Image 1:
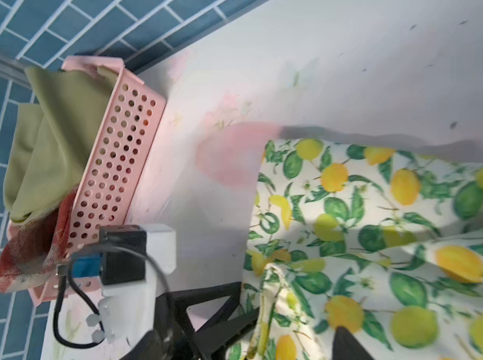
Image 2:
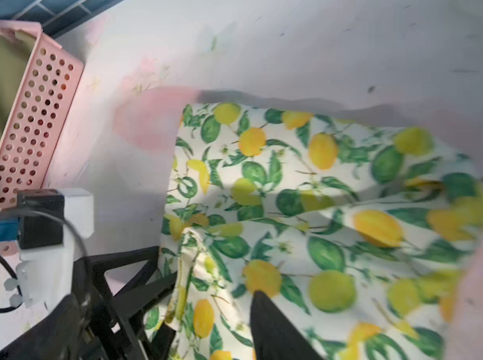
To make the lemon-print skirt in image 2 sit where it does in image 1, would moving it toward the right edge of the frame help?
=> yes
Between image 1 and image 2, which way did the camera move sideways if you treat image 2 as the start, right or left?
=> left
